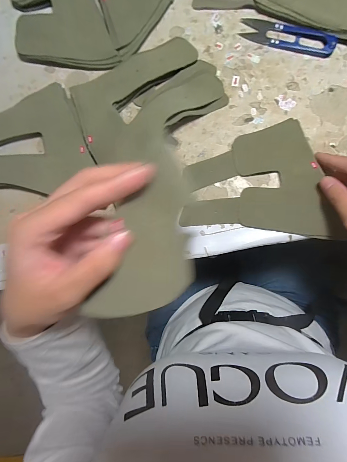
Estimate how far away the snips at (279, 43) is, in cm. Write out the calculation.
Edges: (241, 21), (338, 41)
Real size: about 10.8 cm
Apparent size = sqrt((338 - 241)^2 + (41 - 21)^2) = 99 px
Focal length: about 270 px
Depth = focal length * real size / apparent size = 270 * 10.8 / 99 = 29.5 cm
